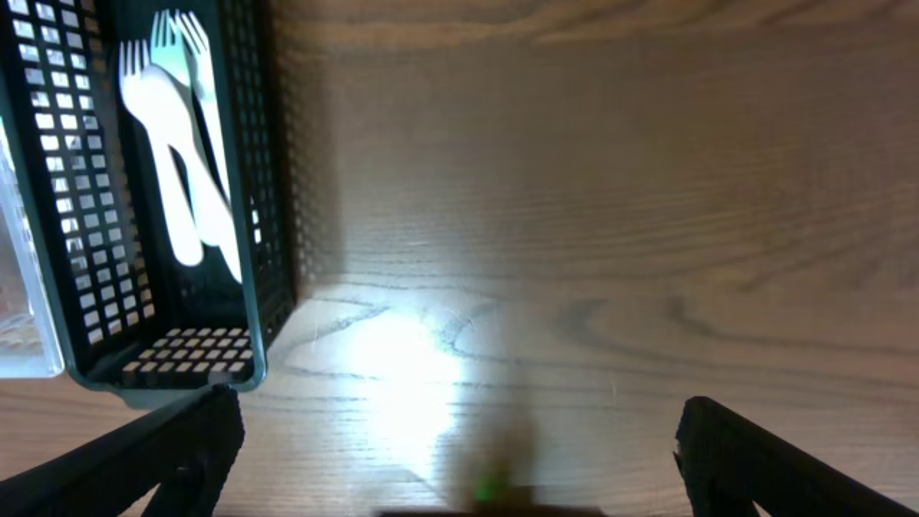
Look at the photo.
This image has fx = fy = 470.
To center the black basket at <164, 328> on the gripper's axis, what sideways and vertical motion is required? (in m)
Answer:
Shift 0.223 metres left and 0.125 metres down.
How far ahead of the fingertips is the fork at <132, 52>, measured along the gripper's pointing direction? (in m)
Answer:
Something like 0.268 metres.
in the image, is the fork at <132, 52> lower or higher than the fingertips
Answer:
In the image, the fork at <132, 52> appears higher than the fingertips.
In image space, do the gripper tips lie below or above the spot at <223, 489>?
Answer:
The gripper tips appear above the spot at <223, 489> in the frame.
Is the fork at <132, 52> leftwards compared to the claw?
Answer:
Yes.
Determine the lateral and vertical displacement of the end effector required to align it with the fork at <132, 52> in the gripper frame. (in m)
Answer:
Move the gripper 0.220 metres left and 0.067 metres up.
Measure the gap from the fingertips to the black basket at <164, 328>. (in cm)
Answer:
34.0 centimetres in a straight line.
